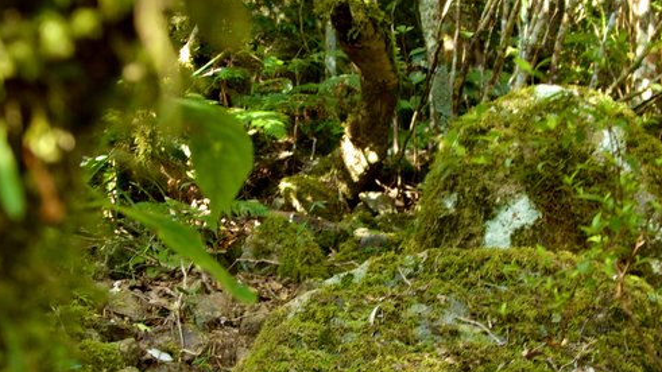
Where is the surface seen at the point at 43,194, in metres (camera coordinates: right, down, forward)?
(-0.26, 0.01, 0.86)

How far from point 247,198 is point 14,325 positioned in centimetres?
715

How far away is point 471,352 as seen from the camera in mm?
3832

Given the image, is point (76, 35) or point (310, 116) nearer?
point (76, 35)

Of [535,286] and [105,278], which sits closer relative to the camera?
[535,286]

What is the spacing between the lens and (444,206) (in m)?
5.38

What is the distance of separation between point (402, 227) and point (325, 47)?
2.92 m

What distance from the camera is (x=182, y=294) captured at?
20.0 feet

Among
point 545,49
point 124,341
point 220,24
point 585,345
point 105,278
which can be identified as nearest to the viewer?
point 220,24

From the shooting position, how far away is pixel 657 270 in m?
4.62

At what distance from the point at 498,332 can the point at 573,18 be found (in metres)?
4.57

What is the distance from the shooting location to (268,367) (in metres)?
3.94

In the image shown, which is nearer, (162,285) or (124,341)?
(124,341)

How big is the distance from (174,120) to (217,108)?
1.80ft

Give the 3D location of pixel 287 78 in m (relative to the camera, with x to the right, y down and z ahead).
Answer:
(-0.41, -1.04, 9.27)

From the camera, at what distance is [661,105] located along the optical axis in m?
6.36

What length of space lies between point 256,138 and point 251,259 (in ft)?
6.80

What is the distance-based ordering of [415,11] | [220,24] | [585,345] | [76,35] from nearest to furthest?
[76,35] → [220,24] → [585,345] → [415,11]

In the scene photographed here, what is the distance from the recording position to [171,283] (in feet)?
20.8

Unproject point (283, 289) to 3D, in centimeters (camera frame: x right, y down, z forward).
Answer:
(-31, 69, 624)

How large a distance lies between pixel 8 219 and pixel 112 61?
0.56ft

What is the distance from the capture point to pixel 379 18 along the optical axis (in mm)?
7339

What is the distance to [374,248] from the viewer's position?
6.65 metres
